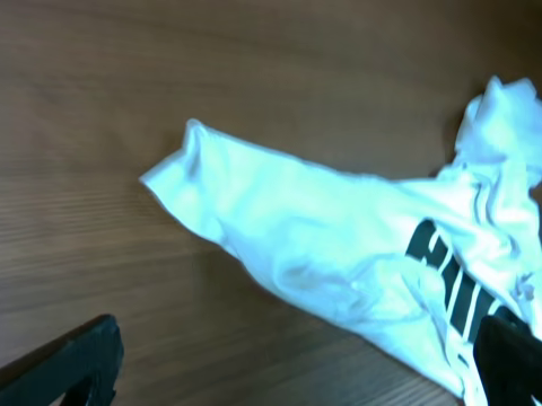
- Determine the axial distance between the fingertips and the cloth at pixel 316,224. Give it in inches. Roughly is fine.
= 6
